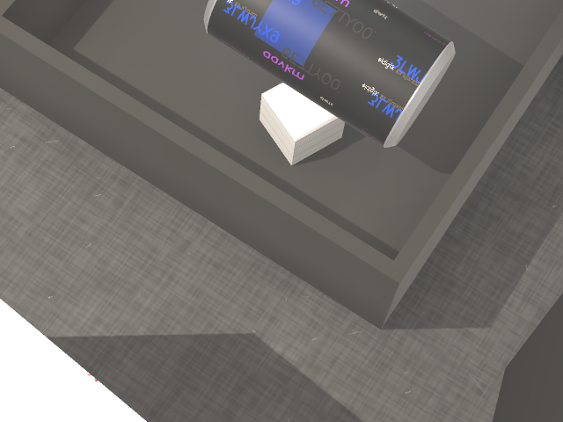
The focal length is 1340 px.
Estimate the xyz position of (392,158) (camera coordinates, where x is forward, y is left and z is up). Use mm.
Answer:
(764, -63, 30)

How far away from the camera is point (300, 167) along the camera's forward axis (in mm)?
759

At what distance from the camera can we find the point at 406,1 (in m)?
0.81

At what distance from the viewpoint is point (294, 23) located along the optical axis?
68.5 cm

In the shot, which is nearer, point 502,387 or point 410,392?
point 502,387

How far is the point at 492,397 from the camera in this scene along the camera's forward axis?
716 millimetres

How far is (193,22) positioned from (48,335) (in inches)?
8.13

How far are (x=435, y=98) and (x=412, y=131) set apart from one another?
2.6 cm

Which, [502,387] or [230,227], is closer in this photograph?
[502,387]

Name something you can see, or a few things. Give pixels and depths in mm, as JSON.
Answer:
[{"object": "cube", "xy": [297, 123], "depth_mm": 731}]

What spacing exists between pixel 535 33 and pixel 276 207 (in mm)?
227

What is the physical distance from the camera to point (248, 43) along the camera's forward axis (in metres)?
0.70

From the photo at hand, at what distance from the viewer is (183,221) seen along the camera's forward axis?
74.5 centimetres

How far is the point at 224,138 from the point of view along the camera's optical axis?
76.3cm

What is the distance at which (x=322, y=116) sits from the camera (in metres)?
0.73

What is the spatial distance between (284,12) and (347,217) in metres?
0.13

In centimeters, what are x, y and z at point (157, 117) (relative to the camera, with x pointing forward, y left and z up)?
(68.6, 6.4, 4.8)
